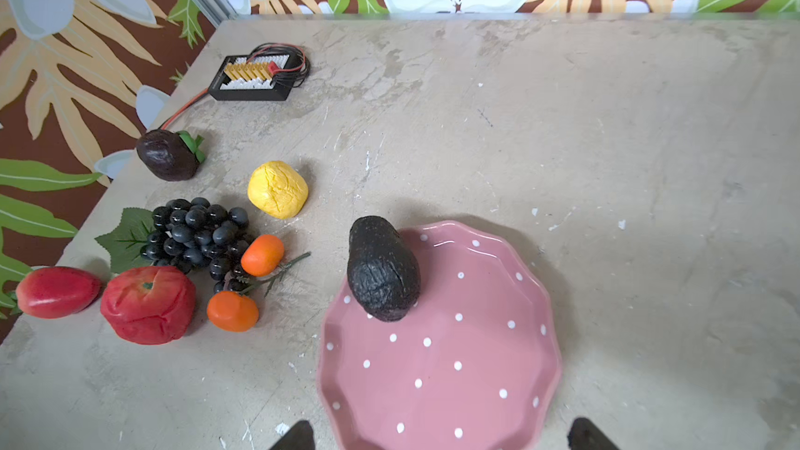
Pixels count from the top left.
> If I flick the red apple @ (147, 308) sideways toward whichever left-or-right border of the image is closest, does it go left or right?
left
> Swiping the red apple away from the gripper: left or right, from the camera's view?
left
